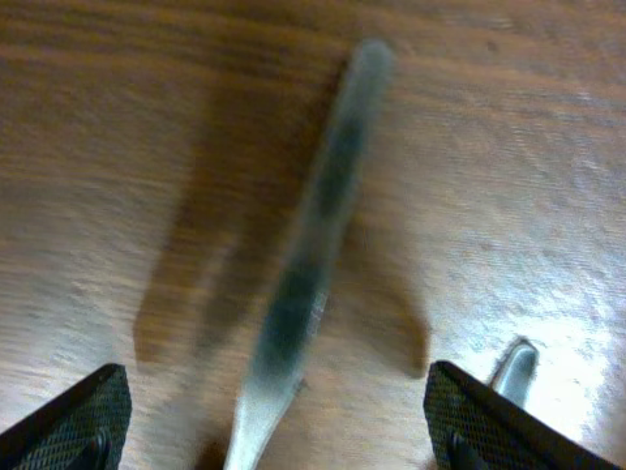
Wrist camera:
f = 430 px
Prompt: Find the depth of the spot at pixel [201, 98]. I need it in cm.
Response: 7.9 centimetres.

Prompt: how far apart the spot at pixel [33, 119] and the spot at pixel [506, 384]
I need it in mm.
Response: 121 millimetres.

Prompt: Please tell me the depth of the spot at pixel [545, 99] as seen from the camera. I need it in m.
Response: 0.083 metres.

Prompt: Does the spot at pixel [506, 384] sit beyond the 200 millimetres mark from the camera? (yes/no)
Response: No.

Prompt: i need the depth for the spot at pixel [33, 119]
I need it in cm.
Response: 7.9 centimetres.

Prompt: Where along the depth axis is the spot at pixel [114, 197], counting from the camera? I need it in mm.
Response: 85 millimetres.

